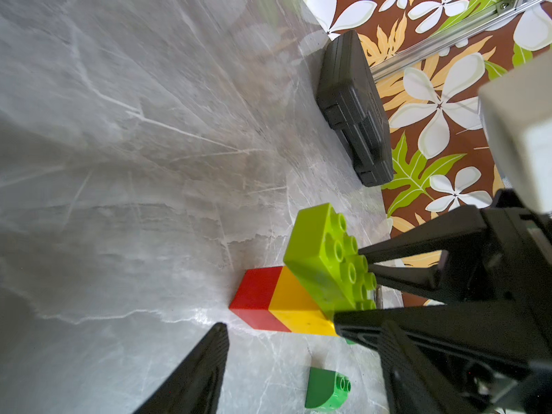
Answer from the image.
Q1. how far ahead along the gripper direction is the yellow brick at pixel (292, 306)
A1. Something like 3.5 centimeters.

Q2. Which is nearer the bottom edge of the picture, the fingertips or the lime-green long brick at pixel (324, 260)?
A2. The fingertips are closer to the bottom edge than the lime-green long brick at pixel (324, 260).

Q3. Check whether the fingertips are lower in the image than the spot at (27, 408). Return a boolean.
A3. False.

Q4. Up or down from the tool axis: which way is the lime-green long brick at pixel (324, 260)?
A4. It's up.

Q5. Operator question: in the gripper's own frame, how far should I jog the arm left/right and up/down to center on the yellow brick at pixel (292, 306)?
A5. Move 0.6 centimeters to the left and 2.4 centimeters down.

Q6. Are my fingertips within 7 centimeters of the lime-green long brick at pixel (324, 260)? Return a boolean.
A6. True

